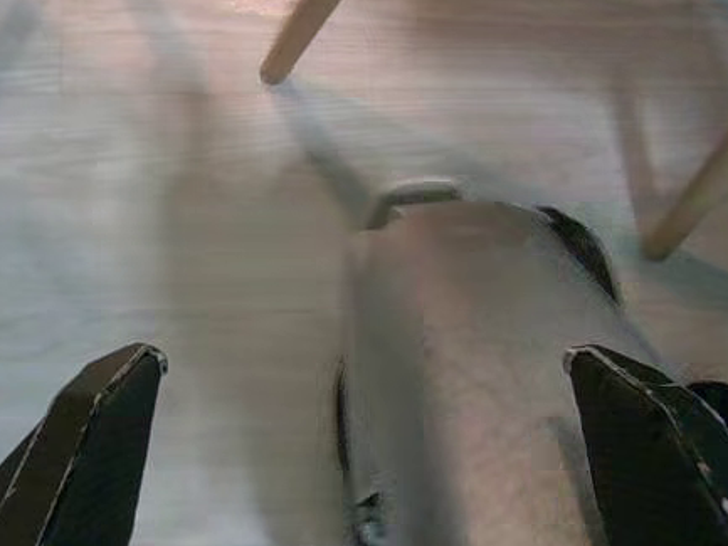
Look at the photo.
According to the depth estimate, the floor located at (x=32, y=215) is 54 cm from the camera.
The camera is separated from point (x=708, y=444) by 8 cm.
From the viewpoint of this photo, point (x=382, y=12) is 60 cm away.
